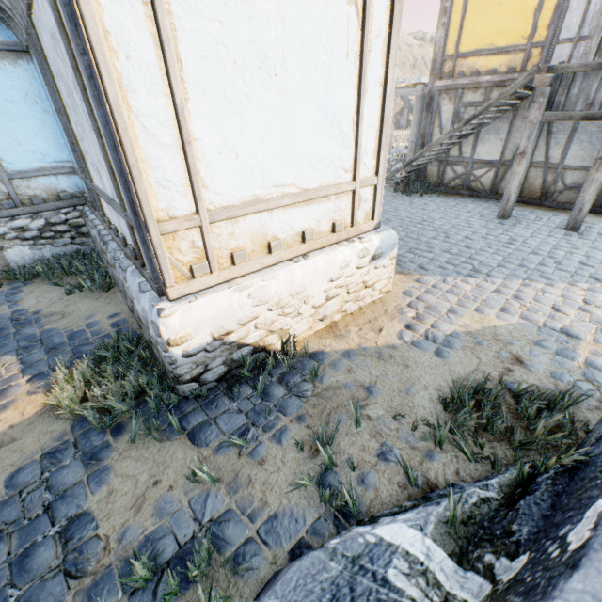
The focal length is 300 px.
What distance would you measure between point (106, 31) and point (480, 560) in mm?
3935

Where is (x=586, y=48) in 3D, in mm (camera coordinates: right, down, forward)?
(6343, -5611, 6688)

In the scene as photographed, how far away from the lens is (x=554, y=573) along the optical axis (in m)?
1.20

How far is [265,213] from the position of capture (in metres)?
3.09

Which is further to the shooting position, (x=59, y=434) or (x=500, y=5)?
(x=500, y=5)

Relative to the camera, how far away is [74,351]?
3773 millimetres

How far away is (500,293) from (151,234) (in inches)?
188

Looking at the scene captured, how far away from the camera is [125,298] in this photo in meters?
4.35

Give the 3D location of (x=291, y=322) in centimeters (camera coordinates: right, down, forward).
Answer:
(-12, 25, 358)

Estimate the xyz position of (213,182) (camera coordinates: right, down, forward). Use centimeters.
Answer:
(-77, -104, 263)

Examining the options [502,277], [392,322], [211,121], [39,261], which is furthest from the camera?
[39,261]

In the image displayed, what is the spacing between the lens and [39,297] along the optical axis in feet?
16.3

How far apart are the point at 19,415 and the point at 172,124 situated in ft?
10.3

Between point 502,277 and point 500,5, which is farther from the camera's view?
point 500,5

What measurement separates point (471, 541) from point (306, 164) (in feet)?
11.1

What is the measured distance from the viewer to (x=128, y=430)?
2.79 m

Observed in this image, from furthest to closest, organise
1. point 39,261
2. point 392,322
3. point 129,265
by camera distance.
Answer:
point 39,261
point 392,322
point 129,265

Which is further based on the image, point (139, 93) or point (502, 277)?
point (502, 277)

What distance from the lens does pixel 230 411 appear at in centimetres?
293

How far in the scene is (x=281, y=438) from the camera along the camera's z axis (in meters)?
2.66

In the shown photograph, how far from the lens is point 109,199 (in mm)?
3285

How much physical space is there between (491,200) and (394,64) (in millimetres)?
7396

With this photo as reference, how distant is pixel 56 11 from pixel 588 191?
8.68 m
